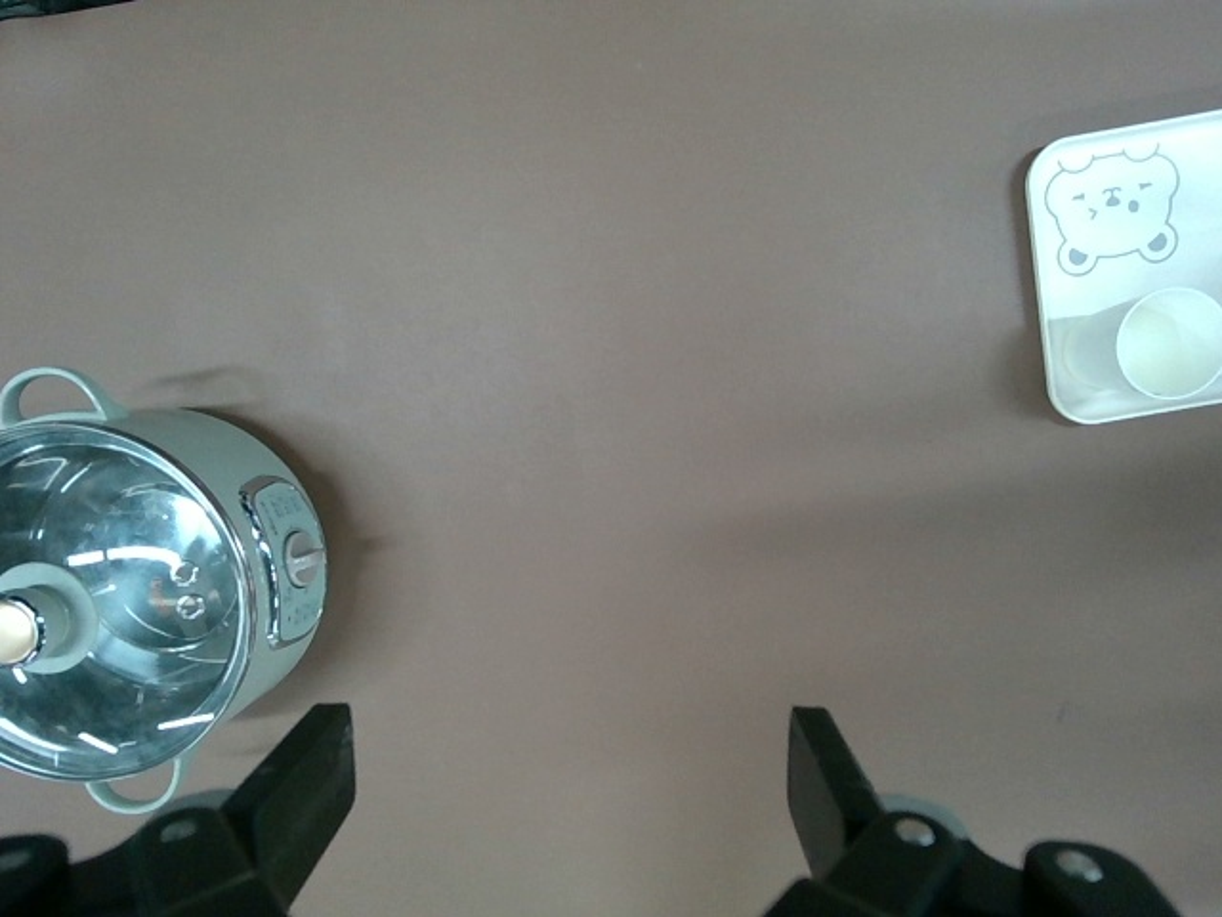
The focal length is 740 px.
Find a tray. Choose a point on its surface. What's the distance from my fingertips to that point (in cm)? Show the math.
Where the fingertips would meet: at (570, 746), depth ≈ 16.4 cm
Tray: at (1075, 362), depth ≈ 57.6 cm
Forward = object depth - fingertip depth = 57.6 - 16.4 = 41.2 cm
Right of the fingertips ≈ 37.0 cm
Down from the fingertips ≈ -14.4 cm
Straight-line distance = √(forward² + right² + down²) = √(41.2² + 37.0² + (-14.4)²) = 57.2 cm
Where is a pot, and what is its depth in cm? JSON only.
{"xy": [134, 591], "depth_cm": 55.7}
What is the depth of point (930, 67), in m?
0.566
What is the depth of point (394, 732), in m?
0.626
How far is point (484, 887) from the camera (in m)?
0.639
